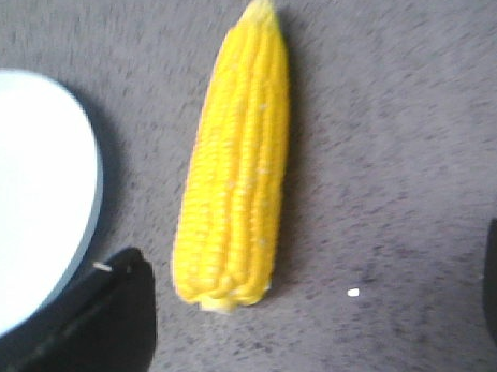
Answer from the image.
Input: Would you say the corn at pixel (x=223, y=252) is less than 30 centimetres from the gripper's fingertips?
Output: Yep.
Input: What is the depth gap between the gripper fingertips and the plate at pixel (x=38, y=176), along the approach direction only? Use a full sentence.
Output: The plate at pixel (x=38, y=176) lies ahead of the gripper tips, along the gripper axis, by 20.2 centimetres.
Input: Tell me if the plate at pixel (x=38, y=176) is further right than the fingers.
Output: Nope.
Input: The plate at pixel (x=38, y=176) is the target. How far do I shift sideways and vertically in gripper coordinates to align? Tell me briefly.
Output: Go 17.5 centimetres left and 6.8 centimetres down.
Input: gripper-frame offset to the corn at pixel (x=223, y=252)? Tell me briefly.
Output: You'd move 4.3 centimetres left, 6.0 centimetres down and 10.5 centimetres forward.
